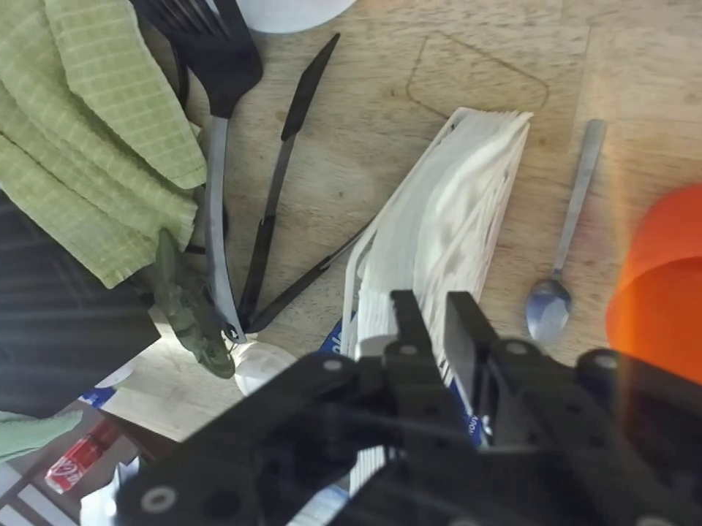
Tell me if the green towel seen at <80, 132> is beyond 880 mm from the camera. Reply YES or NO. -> NO
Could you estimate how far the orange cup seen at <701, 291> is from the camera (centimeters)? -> About 28.9 cm.
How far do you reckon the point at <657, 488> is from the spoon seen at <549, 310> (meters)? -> About 0.277 m.
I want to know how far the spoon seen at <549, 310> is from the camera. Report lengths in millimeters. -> That's 341 mm.
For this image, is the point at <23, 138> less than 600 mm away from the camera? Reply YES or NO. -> YES
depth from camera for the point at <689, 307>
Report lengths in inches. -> It's roughly 11.1 in from the lens.
